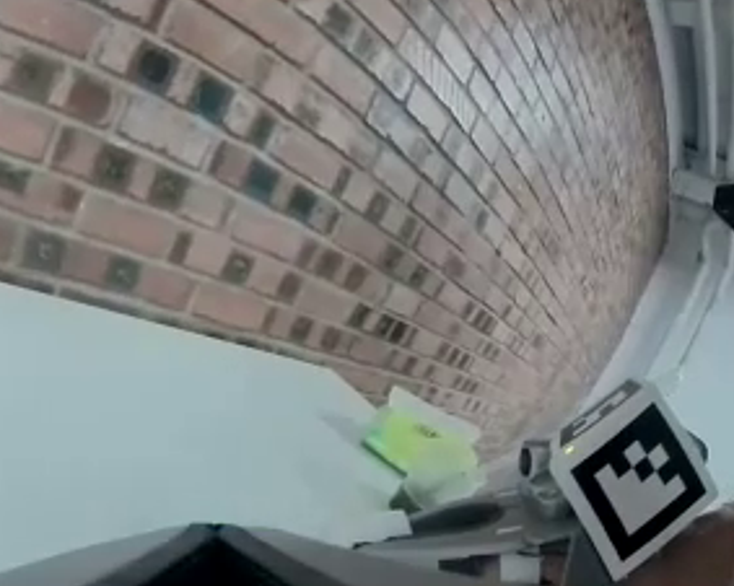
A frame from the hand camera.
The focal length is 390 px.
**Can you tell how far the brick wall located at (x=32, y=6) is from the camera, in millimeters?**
243

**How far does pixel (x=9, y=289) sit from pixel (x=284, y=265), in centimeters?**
37.9

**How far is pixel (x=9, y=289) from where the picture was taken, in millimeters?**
294

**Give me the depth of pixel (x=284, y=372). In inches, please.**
22.3

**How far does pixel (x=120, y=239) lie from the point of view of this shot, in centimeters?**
39.3

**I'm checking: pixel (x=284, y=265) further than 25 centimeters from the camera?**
Yes.

